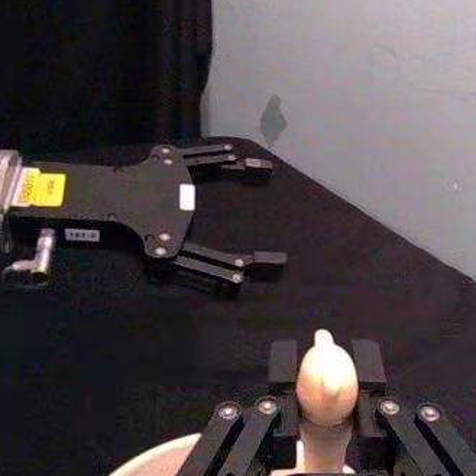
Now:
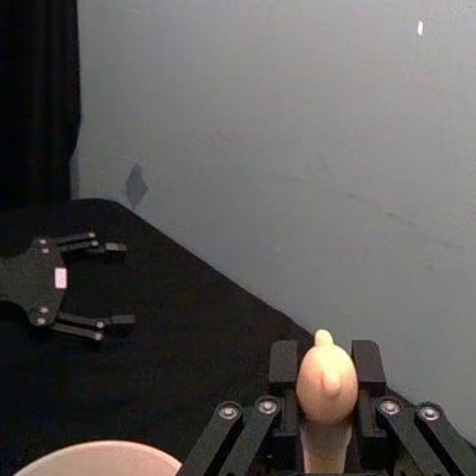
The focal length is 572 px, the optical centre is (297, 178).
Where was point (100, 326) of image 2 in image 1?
[239, 264]
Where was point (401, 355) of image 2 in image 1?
out of view
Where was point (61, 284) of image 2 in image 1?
[187, 206]
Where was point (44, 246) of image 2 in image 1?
[166, 156]
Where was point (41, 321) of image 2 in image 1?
[160, 252]
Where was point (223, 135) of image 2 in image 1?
[383, 46]
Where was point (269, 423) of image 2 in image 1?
on the gripper
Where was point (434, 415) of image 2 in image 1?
on the gripper
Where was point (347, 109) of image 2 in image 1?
out of view
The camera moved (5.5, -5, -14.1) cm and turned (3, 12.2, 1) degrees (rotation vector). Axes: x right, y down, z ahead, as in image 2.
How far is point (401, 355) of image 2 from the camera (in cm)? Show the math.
Match in image 1: out of view, so can't triangulate
Depth by eye ~ 57.8 cm
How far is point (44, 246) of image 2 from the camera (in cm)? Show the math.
Match in image 1: (166, 156)
Lens distortion: small
Corrected for the turn = (166, 156) rotated by (-3, -12.2, -1) degrees = (29, 189)
Parallax in y = 189 - 246 = -57 px
Pixels from centre = 189 - 178 = 11 px
Depth = (focal length * move down - pixels from centre * move ahead) / parallax = (572 * (-5) - 11 * (-14.1)) / (-57) = (-2860 - (-155.1)) / (-57) = -2704.9 / (-57) = 47.5 cm
